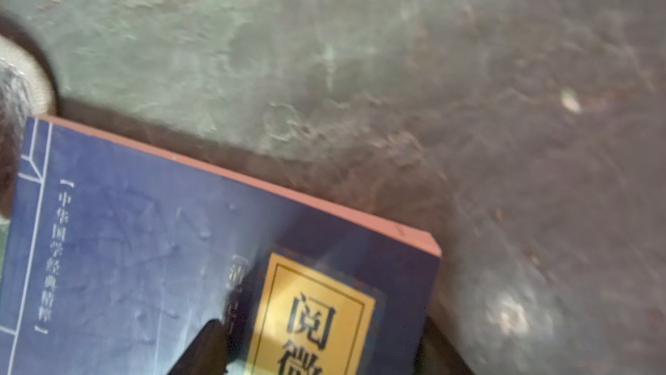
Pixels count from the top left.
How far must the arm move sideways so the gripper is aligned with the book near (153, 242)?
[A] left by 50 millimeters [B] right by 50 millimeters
A
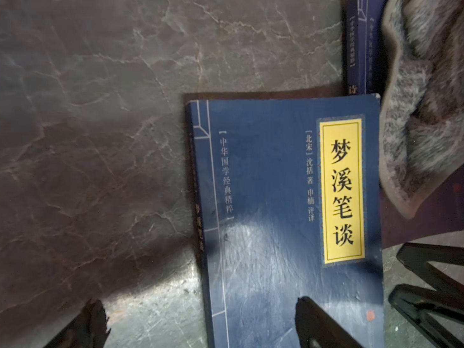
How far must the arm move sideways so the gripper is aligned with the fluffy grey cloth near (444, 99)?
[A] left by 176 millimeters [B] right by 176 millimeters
B
